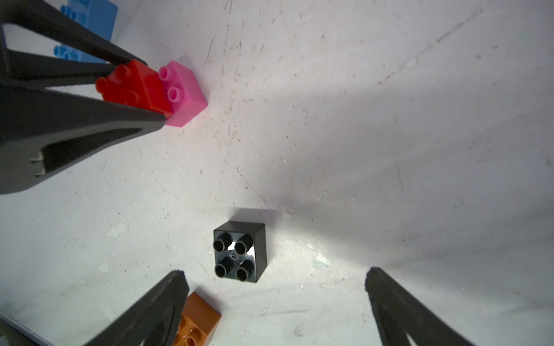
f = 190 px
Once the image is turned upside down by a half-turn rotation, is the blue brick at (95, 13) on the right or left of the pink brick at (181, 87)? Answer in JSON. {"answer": "right"}
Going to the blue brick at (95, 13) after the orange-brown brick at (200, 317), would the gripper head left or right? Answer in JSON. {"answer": "left"}
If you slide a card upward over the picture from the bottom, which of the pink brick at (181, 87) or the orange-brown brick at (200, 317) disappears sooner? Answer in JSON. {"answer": "the orange-brown brick"}
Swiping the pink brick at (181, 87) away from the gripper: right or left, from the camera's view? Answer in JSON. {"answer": "left"}
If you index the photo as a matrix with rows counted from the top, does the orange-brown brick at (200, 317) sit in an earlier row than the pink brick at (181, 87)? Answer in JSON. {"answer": "no"}
